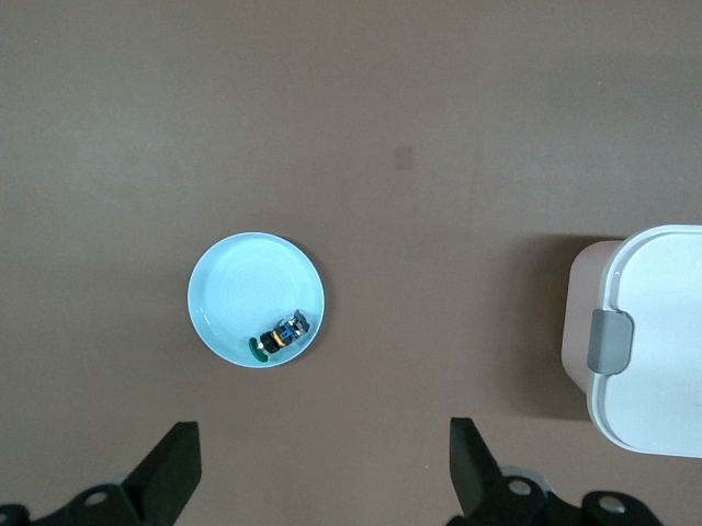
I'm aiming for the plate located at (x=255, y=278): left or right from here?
left

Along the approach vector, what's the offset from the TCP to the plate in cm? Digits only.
41.6

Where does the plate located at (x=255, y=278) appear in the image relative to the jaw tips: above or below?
above

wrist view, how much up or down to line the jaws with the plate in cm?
1.1 up

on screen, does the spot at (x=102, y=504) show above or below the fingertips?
below

